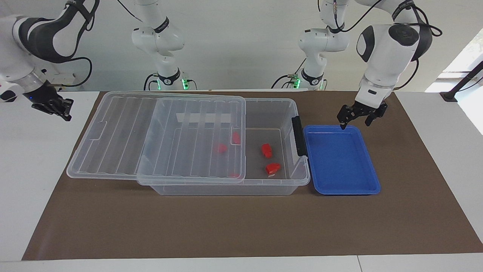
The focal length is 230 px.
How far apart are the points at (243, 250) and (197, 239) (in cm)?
16.5
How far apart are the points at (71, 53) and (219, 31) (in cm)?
116.0
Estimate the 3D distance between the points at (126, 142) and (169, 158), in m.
0.169
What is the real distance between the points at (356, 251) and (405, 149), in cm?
54.8
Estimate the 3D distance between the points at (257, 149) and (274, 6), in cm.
101.9
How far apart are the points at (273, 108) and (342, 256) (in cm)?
70.1
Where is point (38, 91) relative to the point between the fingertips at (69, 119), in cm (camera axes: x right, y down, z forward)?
2.7, -6.9, -15.6
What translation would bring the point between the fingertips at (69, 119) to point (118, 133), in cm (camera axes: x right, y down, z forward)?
16.5, 5.1, 2.0
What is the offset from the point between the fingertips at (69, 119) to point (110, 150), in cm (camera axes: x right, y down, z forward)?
16.0, 11.2, -2.1
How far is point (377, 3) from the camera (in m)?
0.726
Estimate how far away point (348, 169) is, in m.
0.979
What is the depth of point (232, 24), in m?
1.591
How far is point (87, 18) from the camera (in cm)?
66.2
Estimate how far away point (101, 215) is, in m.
0.857
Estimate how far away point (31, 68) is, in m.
0.634
